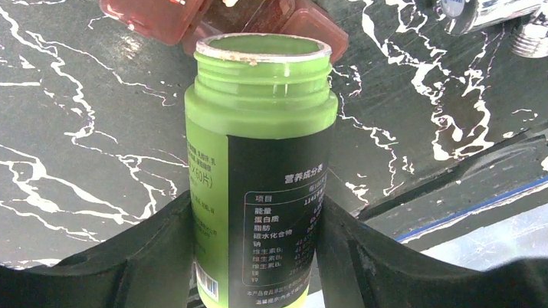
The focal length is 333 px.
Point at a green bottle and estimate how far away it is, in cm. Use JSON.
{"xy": [259, 147], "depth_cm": 9.0}
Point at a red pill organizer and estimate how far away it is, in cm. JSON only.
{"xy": [163, 2], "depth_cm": 10.7}
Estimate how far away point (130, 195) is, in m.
0.220
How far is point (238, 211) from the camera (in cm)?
10.1
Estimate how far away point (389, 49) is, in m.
0.162
